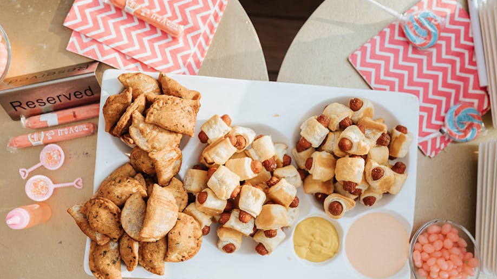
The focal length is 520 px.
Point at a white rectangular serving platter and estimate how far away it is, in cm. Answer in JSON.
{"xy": [283, 129], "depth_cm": 66.3}
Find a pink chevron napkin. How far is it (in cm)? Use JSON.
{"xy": [426, 67], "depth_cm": 70.0}
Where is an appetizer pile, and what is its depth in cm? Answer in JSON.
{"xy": [143, 181], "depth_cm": 64.0}
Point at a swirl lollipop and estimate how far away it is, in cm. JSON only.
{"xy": [413, 24], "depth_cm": 69.3}
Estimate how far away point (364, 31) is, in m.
0.70
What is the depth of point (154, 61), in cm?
68.9
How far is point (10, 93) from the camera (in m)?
0.64
